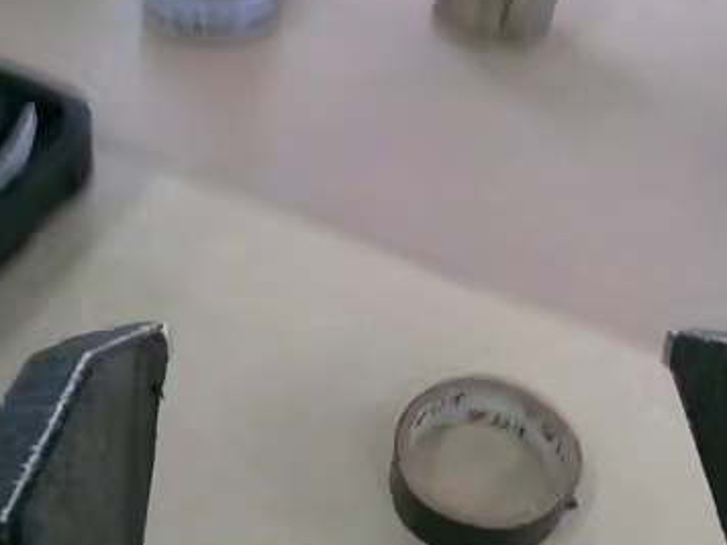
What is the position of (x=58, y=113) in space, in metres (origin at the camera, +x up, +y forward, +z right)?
(0.061, 0.312, -0.117)

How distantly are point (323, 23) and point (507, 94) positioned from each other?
0.12 meters

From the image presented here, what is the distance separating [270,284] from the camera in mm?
295

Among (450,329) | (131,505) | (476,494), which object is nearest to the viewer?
(131,505)

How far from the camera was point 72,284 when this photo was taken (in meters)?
0.28

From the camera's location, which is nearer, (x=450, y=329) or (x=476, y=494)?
(x=476, y=494)

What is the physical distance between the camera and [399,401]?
0.26 metres

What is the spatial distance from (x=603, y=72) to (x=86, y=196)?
291 mm

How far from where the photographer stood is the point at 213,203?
32.9cm

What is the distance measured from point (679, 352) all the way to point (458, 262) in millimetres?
216

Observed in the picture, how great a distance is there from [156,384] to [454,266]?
224mm

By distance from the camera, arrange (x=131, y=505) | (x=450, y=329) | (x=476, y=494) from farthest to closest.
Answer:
(x=450, y=329) > (x=476, y=494) > (x=131, y=505)

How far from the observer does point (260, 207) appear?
1.083ft

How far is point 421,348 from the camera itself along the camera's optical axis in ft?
0.91

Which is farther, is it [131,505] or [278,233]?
[278,233]

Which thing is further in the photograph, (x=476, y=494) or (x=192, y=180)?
(x=192, y=180)

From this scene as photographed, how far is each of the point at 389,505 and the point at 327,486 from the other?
1.9 centimetres

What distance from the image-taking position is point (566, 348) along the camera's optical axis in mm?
285

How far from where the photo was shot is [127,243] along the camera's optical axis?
1.001 ft

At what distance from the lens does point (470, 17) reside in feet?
1.44

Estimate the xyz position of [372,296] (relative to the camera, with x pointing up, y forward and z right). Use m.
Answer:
(-0.009, 0.296, 0.004)

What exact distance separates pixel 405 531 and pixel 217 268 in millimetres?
126

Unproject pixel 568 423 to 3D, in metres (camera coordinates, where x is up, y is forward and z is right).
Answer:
(-0.045, 0.238, 0.062)
